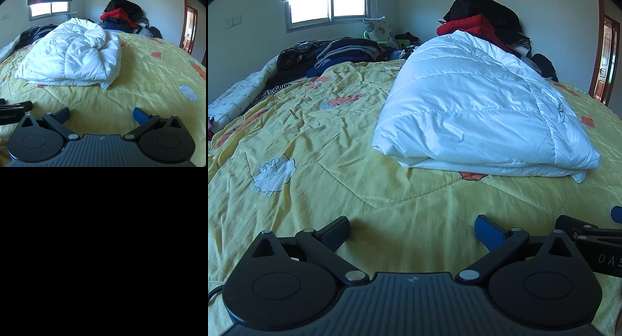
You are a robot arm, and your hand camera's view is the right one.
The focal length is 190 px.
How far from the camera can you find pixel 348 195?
6.47 inches

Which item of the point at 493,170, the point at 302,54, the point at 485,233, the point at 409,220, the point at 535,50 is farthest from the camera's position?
the point at 535,50

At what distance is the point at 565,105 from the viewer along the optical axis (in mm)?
207

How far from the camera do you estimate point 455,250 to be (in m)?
0.126

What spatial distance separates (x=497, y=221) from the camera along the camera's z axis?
0.473 feet

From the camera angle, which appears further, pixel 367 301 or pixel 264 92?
pixel 264 92

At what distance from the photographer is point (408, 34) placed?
217.4cm

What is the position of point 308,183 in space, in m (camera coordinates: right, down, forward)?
(-0.106, 0.015, 0.174)

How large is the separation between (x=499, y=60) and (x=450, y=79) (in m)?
0.180

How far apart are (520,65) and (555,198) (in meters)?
0.228

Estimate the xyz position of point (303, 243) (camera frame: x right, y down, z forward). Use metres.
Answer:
(-0.053, 0.035, 0.076)

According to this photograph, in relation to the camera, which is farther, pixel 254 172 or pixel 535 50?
pixel 535 50

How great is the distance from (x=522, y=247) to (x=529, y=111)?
0.134 m

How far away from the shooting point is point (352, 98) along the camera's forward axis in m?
0.365

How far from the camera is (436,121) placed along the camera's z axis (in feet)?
0.543

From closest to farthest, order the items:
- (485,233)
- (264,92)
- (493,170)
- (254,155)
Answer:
(485,233) → (493,170) → (254,155) → (264,92)

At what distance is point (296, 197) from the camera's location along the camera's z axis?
0.519 feet

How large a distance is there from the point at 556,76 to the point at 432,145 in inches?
81.04

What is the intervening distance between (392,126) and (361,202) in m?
0.072

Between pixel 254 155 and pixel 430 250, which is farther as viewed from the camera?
pixel 254 155

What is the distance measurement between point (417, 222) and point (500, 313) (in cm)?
10.8

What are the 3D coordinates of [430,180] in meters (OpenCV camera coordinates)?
(0.014, 0.011, 0.179)

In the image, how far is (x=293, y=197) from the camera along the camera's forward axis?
0.519 ft
